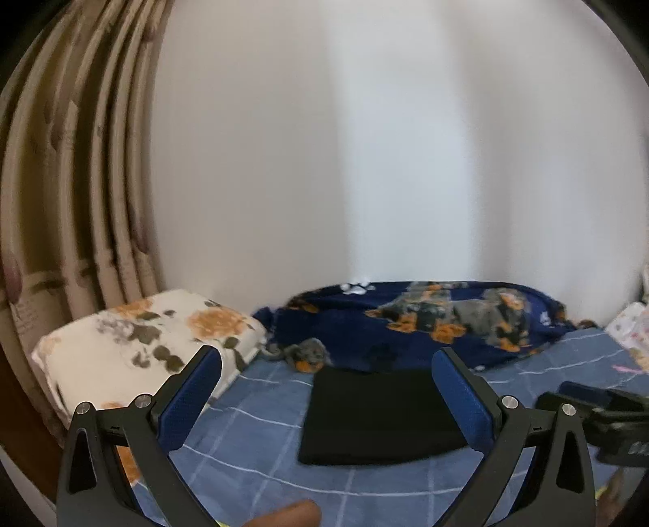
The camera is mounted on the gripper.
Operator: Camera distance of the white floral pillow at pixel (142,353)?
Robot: around 43.9 cm
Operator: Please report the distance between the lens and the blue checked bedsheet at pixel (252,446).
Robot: around 35.1 cm
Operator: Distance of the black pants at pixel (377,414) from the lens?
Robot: around 39.9 cm
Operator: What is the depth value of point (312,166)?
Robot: around 63.5 cm
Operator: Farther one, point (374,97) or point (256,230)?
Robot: point (256,230)
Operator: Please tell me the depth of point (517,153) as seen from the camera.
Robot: around 49.1 cm
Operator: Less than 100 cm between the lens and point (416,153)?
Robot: yes
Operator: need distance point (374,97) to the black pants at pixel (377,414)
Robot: around 75.6 cm
